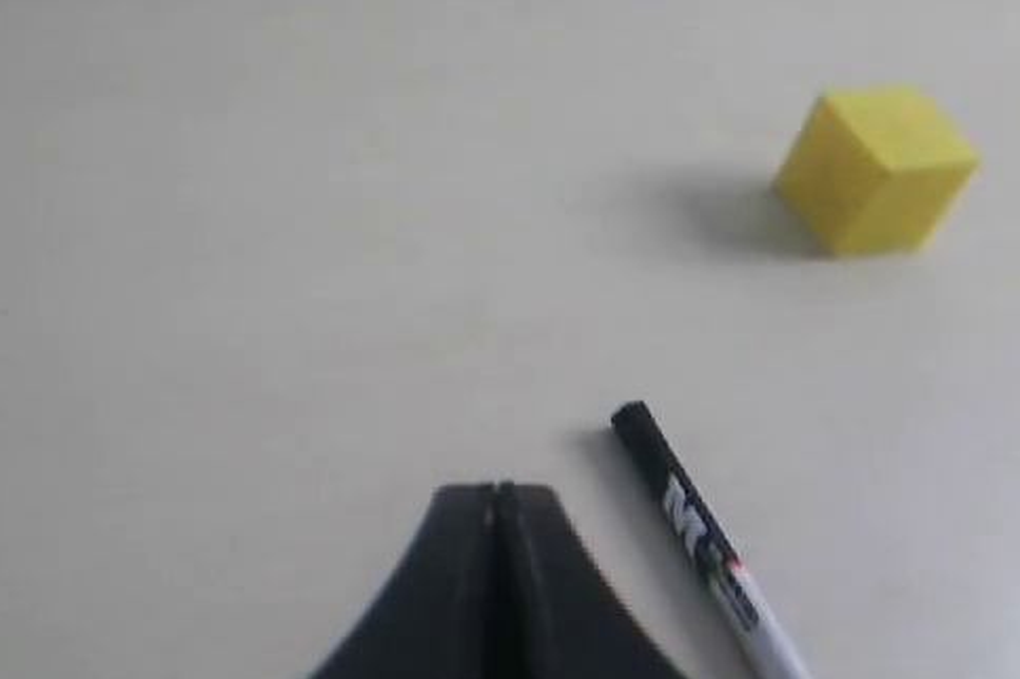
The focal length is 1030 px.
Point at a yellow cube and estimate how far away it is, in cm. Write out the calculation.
Position in the image: (879, 163)
Edges: (824, 242), (922, 95)
Apparent span = √((922 − 824)² + (242 − 95)²) = 177 px
True span ≈ 9.1 cm
Distance from the camera = focal length × true span ÷ apparent span = 1030 × 9.1 ÷ 177 = 53.0 cm
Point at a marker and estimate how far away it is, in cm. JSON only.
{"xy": [785, 675], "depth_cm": 34.8}
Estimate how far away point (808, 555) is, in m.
0.396
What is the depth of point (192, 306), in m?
0.426
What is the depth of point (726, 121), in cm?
59.8
